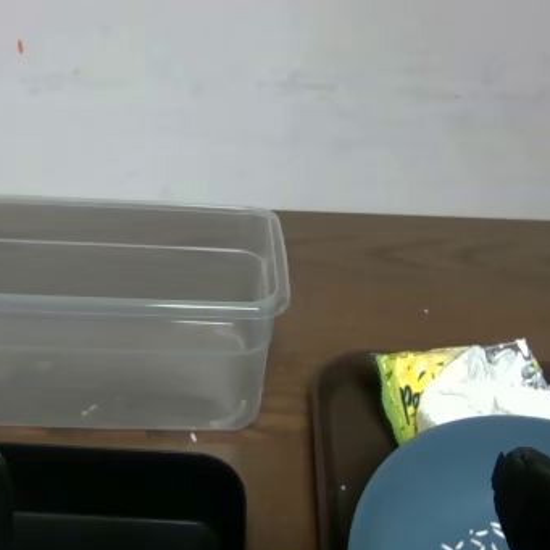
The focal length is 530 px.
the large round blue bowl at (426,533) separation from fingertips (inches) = 7.8
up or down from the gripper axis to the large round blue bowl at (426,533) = down
